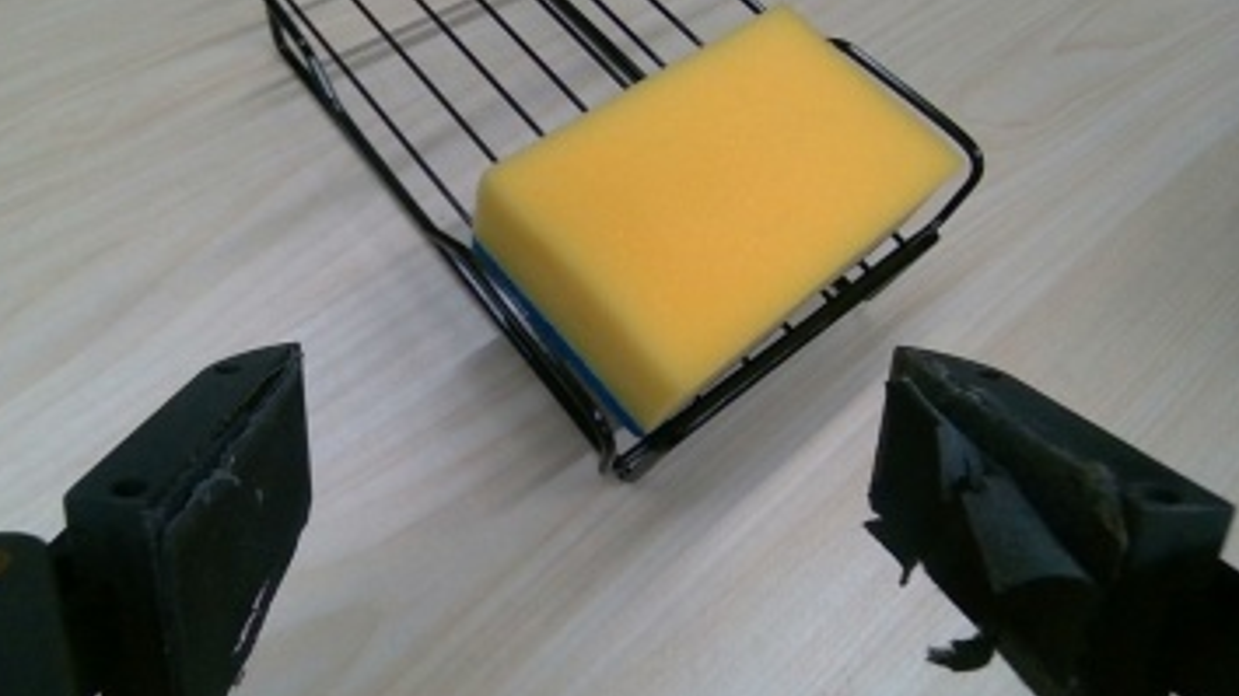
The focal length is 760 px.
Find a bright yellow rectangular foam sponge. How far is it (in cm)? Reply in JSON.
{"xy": [687, 211], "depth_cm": 17.6}
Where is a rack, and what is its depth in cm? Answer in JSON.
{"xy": [414, 12], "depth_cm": 29.0}
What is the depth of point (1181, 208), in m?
0.296
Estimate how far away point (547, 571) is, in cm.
20.6
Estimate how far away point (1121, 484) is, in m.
0.065
